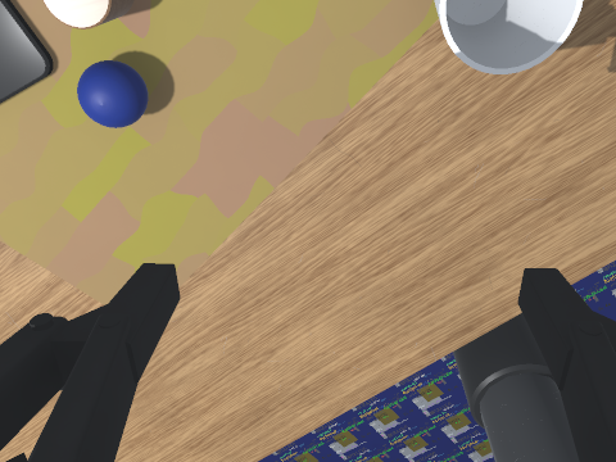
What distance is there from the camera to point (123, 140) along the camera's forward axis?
0.38 m

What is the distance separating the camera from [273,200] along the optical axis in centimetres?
39.5

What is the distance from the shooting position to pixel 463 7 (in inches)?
12.58

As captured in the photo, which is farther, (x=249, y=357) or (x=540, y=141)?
(x=249, y=357)

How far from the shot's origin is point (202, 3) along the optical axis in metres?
0.33

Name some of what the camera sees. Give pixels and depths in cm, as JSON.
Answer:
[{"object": "ball", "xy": [112, 94], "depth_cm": 32.0}]

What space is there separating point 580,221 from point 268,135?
0.801 feet

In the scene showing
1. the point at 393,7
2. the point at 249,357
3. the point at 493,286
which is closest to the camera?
the point at 393,7

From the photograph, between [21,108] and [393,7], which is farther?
[21,108]

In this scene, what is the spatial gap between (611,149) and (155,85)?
31.9 cm

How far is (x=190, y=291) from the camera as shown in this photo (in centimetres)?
43.8

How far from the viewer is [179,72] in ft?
1.15

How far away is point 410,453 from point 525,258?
142.1 centimetres

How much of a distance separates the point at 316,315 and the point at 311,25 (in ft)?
0.76

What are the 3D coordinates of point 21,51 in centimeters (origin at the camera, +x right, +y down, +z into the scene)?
(-17.9, -11.2, 34.0)

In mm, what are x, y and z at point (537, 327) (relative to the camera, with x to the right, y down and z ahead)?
(56, 24, 127)

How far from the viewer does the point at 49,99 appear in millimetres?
363

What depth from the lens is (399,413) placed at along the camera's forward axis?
61.59 inches
